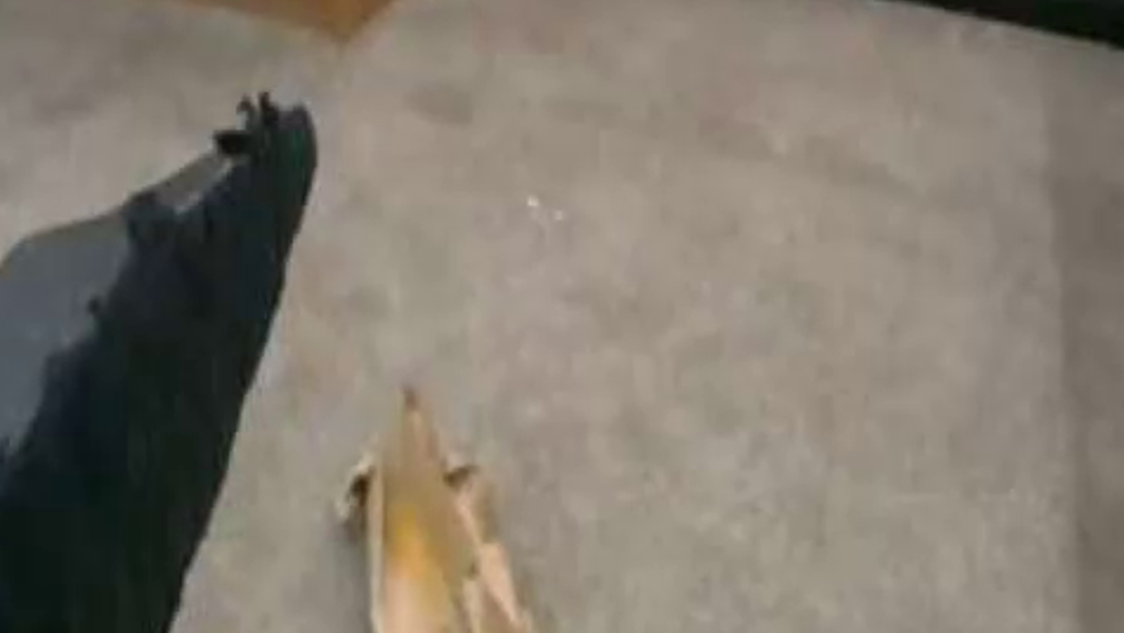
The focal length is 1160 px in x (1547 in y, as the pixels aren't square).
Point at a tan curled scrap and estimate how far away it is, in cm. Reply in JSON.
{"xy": [445, 603], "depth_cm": 58.5}
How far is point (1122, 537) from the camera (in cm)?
72.2
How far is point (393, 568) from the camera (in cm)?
60.5
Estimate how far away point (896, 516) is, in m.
0.719
